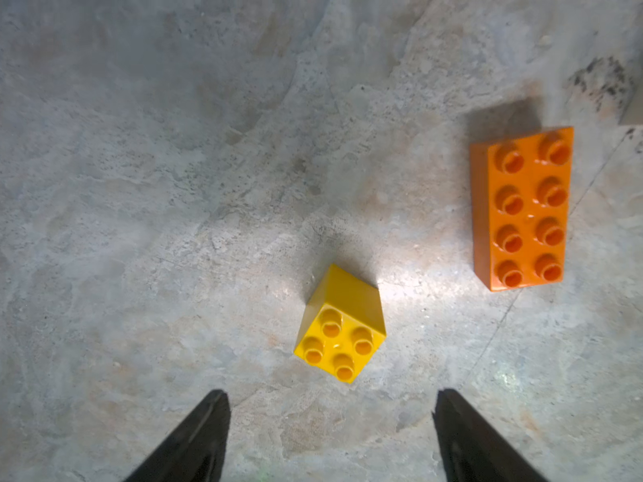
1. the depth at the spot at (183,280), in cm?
Approx. 16.5 cm.
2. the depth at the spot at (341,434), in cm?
Approx. 19.4 cm.
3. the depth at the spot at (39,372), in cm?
Approx. 20.5 cm.
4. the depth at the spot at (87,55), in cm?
Approx. 13.2 cm.
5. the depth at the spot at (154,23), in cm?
Approx. 12.4 cm.
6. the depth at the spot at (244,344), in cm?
Approx. 17.6 cm.
